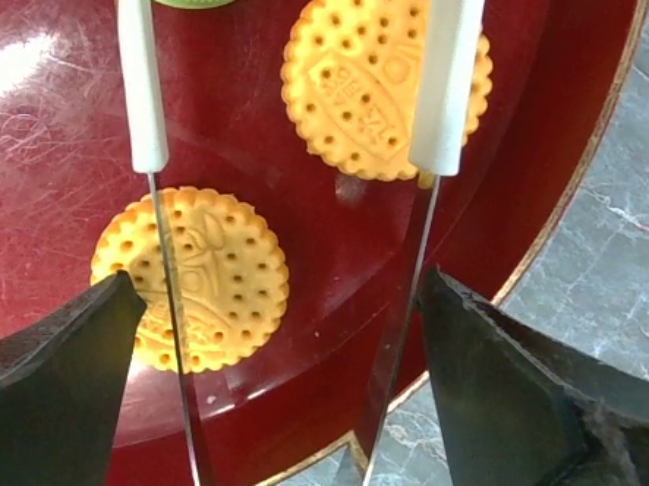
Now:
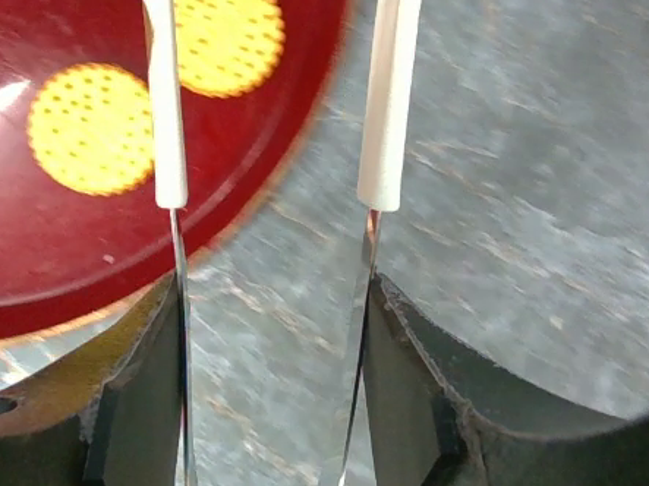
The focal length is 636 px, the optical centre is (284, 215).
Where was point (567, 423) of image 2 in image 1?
on the gripper
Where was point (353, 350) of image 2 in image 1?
out of view
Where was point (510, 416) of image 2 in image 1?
on the gripper
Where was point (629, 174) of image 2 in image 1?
out of view
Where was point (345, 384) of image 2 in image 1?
out of view
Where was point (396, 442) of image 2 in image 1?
on the gripper
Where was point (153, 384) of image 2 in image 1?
on the gripper
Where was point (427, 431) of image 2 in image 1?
on the gripper
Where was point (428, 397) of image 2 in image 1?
on the gripper
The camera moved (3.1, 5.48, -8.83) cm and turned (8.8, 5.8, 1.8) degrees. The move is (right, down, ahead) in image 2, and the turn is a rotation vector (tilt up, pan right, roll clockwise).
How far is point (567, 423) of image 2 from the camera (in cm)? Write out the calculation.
Match in image 1: it moves with the camera, so can't triangulate
Estimated depth ≈ 6.5 cm
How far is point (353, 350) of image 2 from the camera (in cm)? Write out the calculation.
Match in image 1: out of view, so can't triangulate
Estimated depth ≈ 27.3 cm
